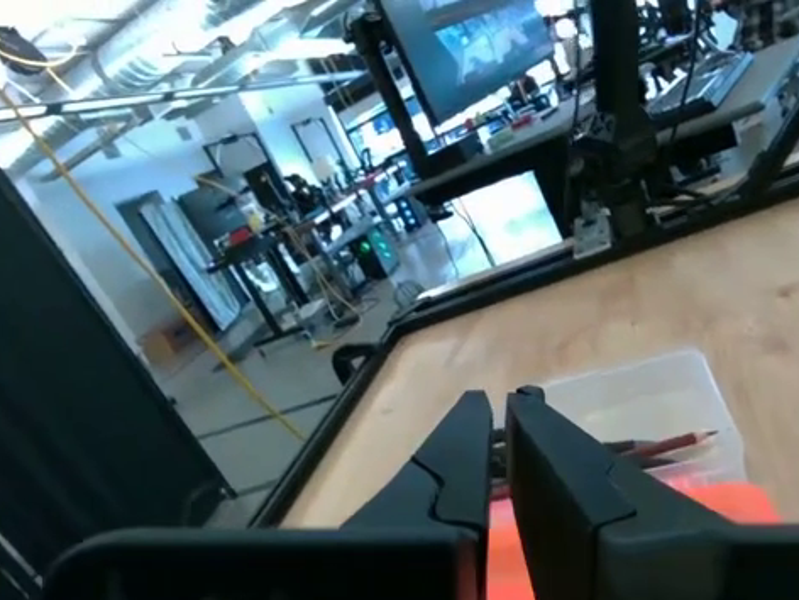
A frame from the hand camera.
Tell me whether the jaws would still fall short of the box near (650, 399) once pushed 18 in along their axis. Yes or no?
No.
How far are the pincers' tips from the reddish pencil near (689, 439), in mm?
293
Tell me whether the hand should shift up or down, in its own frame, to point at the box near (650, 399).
down
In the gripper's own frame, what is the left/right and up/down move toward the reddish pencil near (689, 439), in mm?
right by 150, then down by 143
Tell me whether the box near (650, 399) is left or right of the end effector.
right
